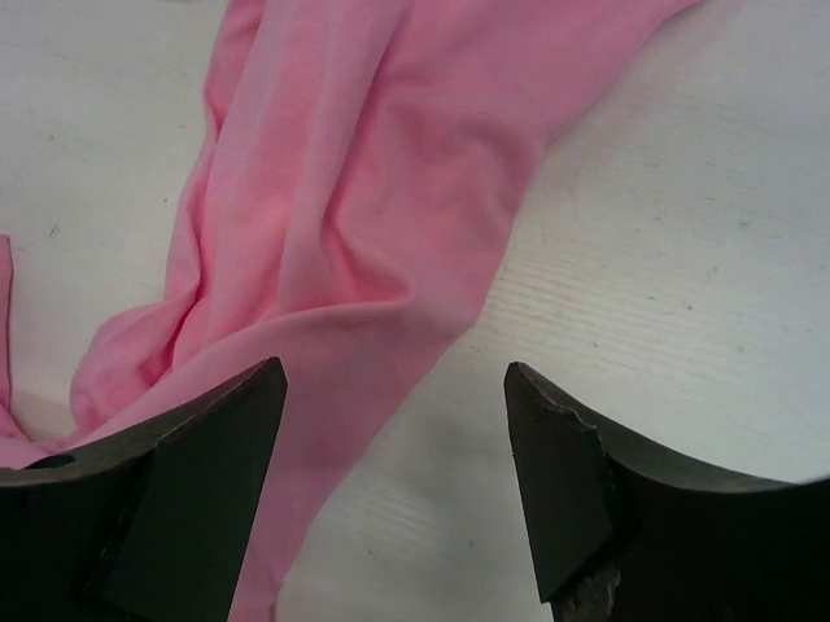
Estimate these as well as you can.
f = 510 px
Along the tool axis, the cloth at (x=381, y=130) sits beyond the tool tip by 8.3 centimeters.
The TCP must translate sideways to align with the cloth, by 0.6 centimeters left.
